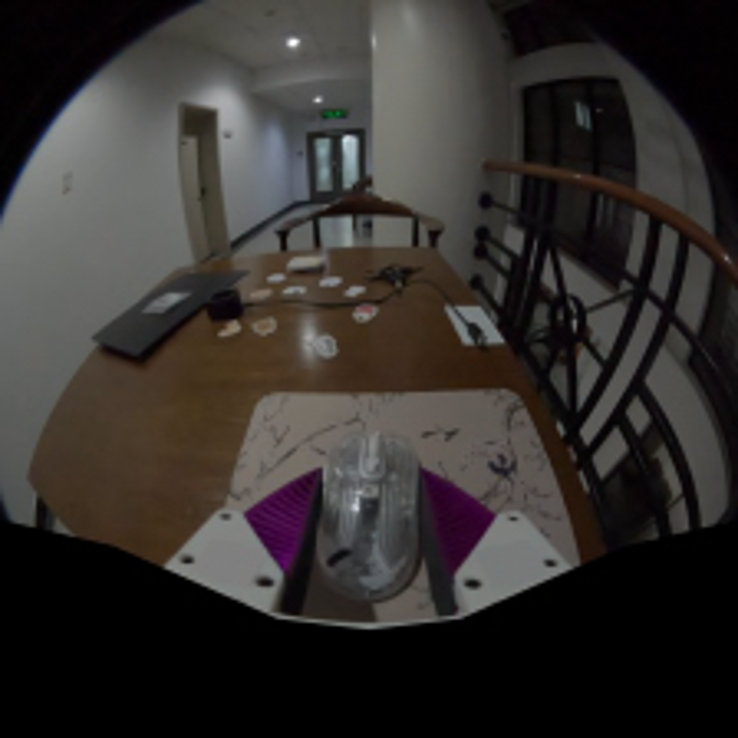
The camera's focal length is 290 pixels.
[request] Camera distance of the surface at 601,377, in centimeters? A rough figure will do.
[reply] Approximately 60 cm.
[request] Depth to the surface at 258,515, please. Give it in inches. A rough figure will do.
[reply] Around 4 in.
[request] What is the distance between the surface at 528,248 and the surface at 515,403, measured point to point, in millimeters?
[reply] They're about 945 mm apart.
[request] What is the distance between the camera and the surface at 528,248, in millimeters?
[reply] Looks like 919 mm.
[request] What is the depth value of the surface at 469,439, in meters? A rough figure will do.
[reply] It's about 0.23 m away.
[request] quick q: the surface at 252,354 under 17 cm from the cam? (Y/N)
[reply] N
